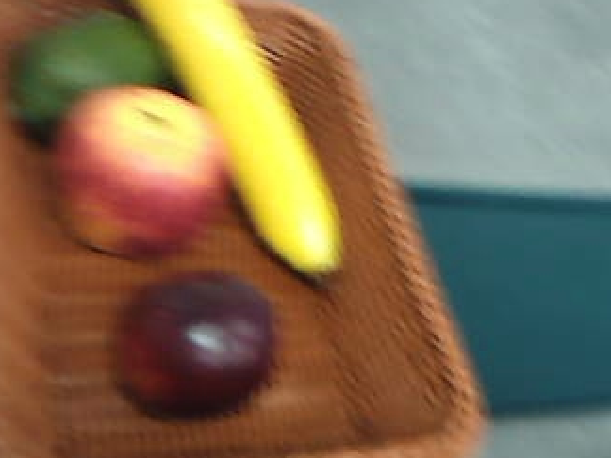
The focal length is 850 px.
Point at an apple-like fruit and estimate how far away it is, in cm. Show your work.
Pixel: (138, 168)
Opposite edges: (131, 87), (152, 254)
Apparent size = √((152 − 131)² + (254 − 87)²) = 168 px
Actual size ≈ 7.1 cm
Distance from the camera = focal length × actual size / apparent size = 850 × 7.1 / 168 = 35.9 cm
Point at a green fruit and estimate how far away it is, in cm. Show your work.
Pixel: (82, 65)
Opposite edges: (12, 98), (154, 41)
Apparent size = √((154 − 12)² + (98 − 41)²) = 153 px
Actual size ≈ 7.0 cm
Distance from the camera = focal length × actual size / apparent size = 850 × 7.0 / 153 = 38.9 cm
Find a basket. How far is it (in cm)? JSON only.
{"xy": [383, 406], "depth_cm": 39.0}
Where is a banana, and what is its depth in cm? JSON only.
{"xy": [231, 87], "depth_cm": 41.0}
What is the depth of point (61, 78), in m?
0.385
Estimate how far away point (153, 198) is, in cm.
36.0
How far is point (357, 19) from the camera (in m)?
0.603
